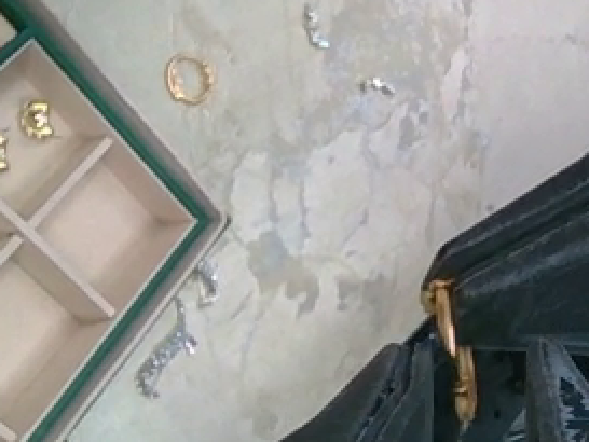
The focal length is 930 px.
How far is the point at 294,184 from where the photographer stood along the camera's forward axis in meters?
0.468

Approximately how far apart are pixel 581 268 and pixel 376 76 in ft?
1.253

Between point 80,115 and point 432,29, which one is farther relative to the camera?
point 432,29

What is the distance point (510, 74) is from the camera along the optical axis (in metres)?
0.609

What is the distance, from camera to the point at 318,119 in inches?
19.03

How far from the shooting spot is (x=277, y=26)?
0.470 meters

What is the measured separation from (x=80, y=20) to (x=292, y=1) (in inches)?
4.69

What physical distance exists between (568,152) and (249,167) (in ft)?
0.973

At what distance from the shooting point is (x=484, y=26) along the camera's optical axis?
1.945ft

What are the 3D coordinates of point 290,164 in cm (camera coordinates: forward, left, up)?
(46.6, 0.0, 2.7)

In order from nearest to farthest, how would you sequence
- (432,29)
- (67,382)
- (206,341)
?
(67,382), (206,341), (432,29)

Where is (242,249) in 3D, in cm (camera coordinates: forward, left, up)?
(44.2, 2.1, -1.3)

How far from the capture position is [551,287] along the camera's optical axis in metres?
0.146

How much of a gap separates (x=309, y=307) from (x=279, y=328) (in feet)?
0.071

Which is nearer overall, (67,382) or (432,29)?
(67,382)

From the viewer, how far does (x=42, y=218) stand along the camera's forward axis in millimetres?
321

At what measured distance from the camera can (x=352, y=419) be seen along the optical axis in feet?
0.348

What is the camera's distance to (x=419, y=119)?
21.19 inches

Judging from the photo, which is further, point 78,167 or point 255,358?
point 255,358

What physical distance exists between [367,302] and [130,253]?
176 millimetres

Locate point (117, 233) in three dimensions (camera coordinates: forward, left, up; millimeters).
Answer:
(345, 58, -4)

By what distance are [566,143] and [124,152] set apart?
40.4cm

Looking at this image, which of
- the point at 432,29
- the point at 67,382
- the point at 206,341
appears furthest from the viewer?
the point at 432,29
